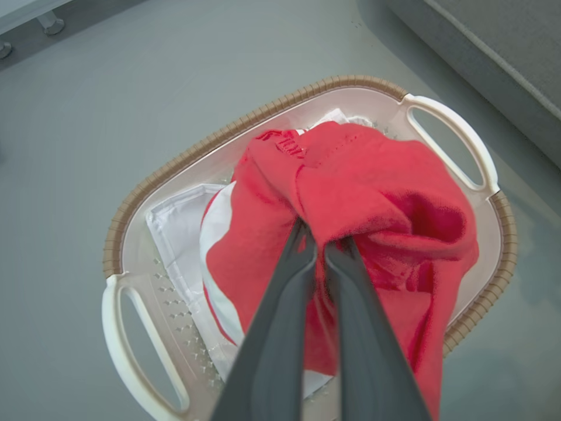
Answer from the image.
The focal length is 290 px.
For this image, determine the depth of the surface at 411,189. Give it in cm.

8.5

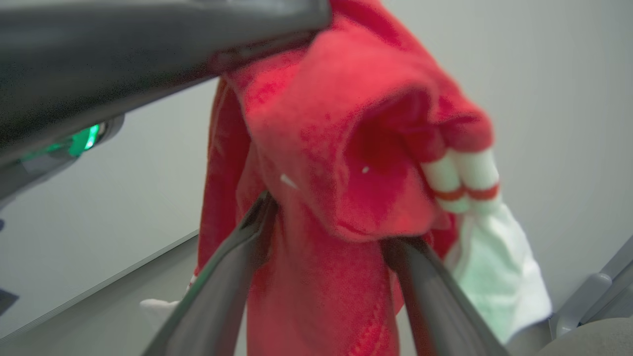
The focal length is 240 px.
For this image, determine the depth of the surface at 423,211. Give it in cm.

8.2

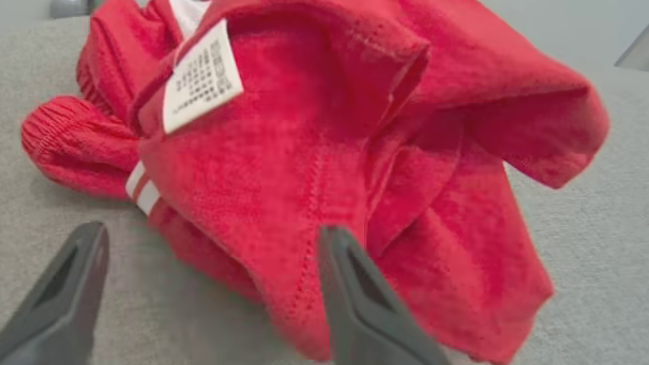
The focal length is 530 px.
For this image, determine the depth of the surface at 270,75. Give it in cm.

15.4

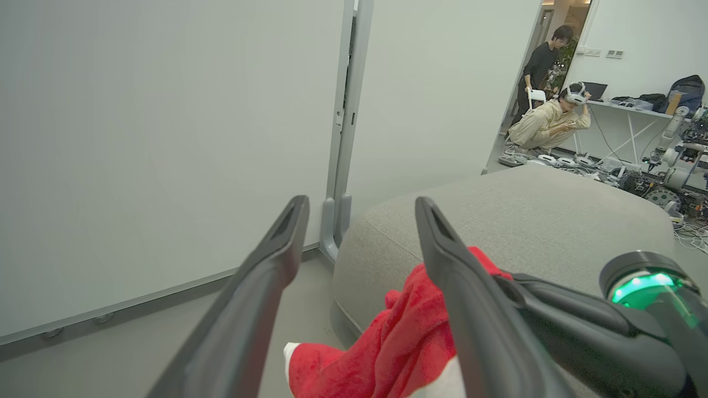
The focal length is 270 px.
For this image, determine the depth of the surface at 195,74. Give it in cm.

50.0

